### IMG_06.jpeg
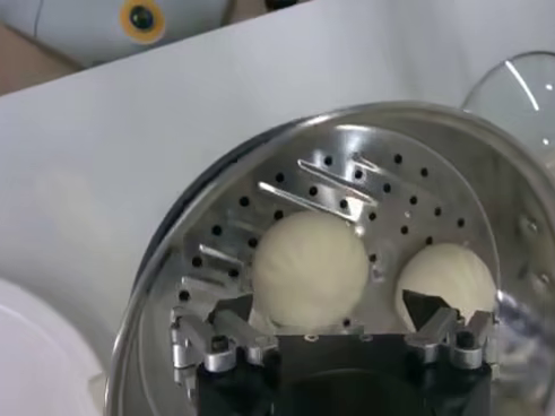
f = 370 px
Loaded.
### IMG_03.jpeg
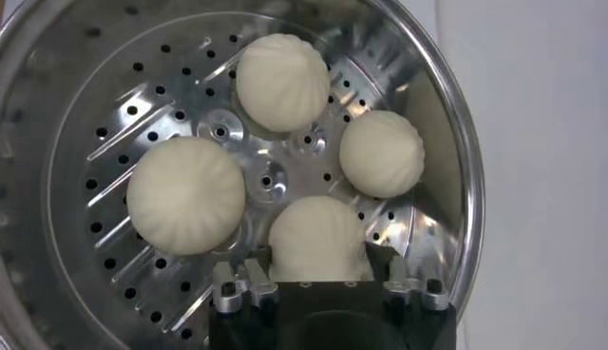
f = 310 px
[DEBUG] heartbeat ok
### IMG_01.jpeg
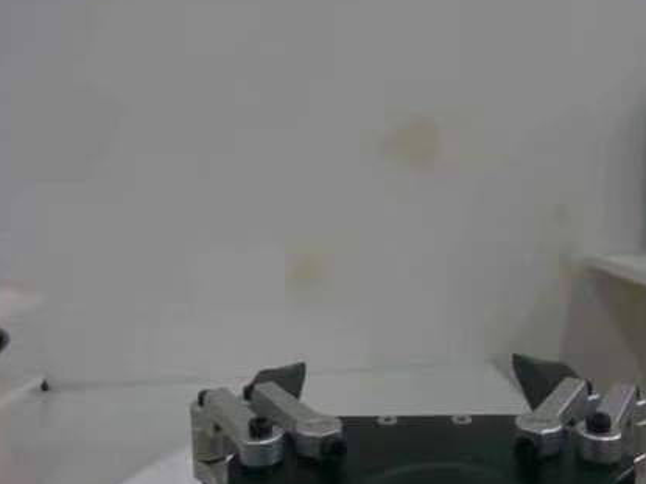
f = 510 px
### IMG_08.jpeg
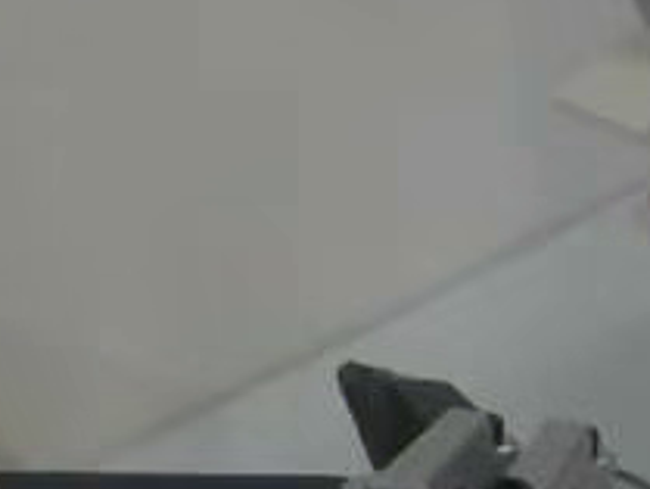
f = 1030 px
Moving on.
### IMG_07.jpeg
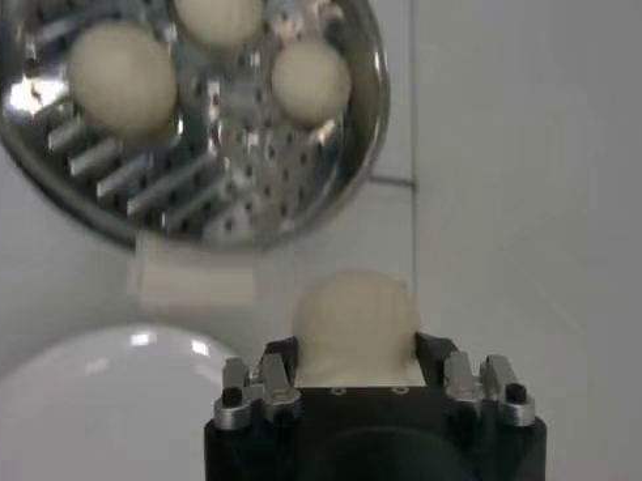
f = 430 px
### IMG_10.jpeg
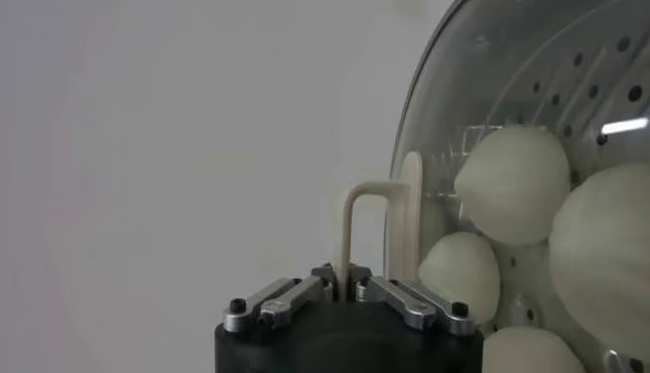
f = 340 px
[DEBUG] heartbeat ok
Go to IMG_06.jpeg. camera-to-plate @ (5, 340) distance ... 35.4 cm
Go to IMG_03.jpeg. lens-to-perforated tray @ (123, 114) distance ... 21.8 cm
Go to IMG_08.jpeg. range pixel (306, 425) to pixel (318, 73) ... 23.1 cm
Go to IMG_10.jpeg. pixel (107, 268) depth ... 49.1 cm
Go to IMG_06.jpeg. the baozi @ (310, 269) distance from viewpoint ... 21.4 cm
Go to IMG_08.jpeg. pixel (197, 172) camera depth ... 71.3 cm
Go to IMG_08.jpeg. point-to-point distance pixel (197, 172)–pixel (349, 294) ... 14.1 cm
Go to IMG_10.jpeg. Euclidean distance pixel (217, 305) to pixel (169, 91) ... 32.8 cm
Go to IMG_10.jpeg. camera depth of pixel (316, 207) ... 51.6 cm
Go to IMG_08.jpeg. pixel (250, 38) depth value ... 68.6 cm
